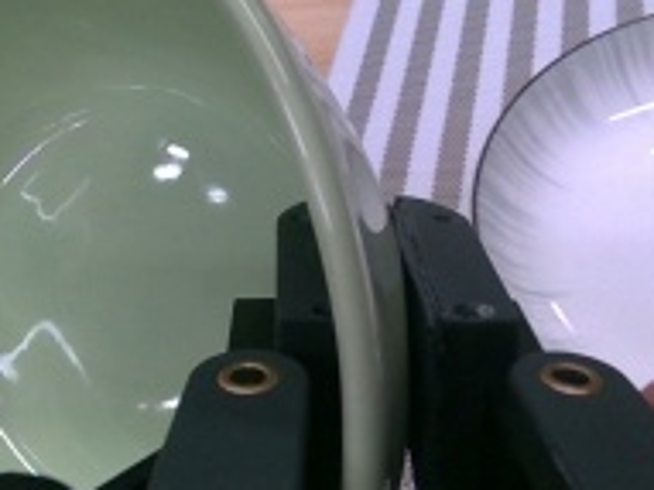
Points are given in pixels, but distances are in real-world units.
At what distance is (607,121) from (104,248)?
0.194m

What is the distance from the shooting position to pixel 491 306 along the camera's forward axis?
77mm

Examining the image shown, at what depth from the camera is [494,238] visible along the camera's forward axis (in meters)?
0.243

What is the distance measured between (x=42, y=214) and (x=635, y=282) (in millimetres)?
182

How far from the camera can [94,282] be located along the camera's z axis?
0.169m

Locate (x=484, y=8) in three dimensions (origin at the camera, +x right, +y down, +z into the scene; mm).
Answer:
(75, -114, 355)

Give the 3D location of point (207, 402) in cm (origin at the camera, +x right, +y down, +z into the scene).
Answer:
(-1.1, 1.4, 6.9)

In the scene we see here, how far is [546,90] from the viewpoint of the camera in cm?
27.2

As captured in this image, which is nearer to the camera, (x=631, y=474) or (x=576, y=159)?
(x=631, y=474)

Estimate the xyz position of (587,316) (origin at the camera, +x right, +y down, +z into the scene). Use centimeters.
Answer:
(8.2, 2.3, 23.9)

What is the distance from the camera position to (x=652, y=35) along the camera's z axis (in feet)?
0.900

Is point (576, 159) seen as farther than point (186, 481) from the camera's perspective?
Yes

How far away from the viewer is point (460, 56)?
33.8cm

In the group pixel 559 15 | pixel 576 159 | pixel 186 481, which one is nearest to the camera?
pixel 186 481

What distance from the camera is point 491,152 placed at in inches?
10.09

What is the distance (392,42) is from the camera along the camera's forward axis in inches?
14.09

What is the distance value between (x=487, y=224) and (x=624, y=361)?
2.29 inches

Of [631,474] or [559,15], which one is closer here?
[631,474]

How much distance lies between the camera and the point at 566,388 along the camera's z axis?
0.071 metres

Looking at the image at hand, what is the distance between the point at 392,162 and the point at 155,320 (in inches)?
6.44

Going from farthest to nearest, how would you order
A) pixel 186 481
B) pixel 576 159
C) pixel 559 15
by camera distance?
pixel 559 15 > pixel 576 159 > pixel 186 481

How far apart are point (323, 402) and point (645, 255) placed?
20.3 cm

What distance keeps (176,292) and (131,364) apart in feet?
0.067
